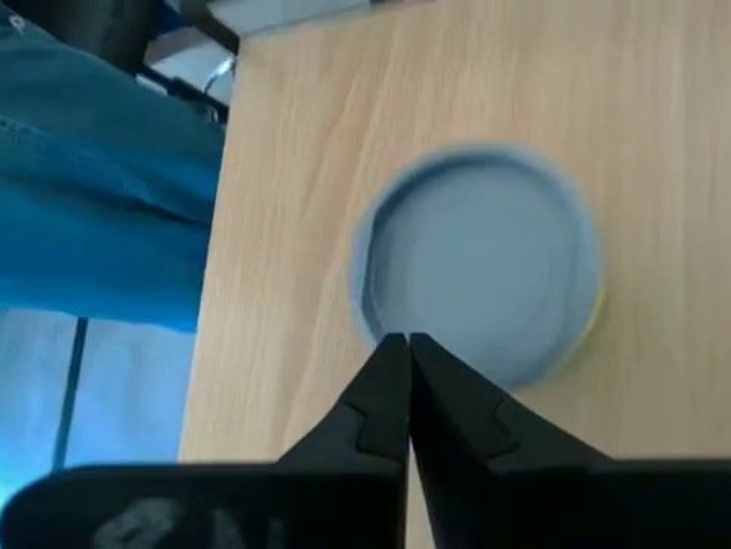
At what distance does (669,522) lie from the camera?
0.035m

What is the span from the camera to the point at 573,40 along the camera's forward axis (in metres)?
0.147

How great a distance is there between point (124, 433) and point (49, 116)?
116.5 cm

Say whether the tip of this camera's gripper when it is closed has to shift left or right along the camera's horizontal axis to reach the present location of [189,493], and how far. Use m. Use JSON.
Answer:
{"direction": "left", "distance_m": 0.022}

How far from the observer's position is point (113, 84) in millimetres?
506

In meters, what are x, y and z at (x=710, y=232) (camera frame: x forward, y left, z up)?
(0.125, -0.087, 0.011)

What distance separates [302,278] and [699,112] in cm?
13.5

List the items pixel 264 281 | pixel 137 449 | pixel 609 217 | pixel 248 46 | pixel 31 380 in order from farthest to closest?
pixel 31 380 > pixel 137 449 > pixel 248 46 > pixel 264 281 > pixel 609 217

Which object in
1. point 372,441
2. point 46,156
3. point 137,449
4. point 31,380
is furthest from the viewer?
point 31,380

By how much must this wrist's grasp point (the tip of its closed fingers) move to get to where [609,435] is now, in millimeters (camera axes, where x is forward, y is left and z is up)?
(20, -55, -24)

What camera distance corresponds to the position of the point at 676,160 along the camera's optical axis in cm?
13.0

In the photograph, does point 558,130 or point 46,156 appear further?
point 46,156

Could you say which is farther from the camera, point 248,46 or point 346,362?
point 248,46

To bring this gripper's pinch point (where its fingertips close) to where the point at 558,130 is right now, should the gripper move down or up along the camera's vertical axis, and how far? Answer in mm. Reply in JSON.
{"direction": "up", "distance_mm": 61}

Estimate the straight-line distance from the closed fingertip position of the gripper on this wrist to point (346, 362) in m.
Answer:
0.069

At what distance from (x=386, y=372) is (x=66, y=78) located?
52.7 centimetres

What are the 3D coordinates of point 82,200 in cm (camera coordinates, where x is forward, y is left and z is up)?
(51.4, 29.7, 7.8)

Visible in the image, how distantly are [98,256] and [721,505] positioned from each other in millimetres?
599

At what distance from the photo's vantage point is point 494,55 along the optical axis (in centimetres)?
16.0

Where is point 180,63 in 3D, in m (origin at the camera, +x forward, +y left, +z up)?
(1.232, 0.466, 0.531)

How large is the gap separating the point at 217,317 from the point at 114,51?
75.1cm

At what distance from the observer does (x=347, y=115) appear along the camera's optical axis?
18.8 centimetres

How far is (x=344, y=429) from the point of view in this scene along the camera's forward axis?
0.209 ft

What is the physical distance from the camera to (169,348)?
1348mm

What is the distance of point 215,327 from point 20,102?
39.3cm

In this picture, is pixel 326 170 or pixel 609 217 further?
pixel 326 170

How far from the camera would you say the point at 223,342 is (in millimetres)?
206
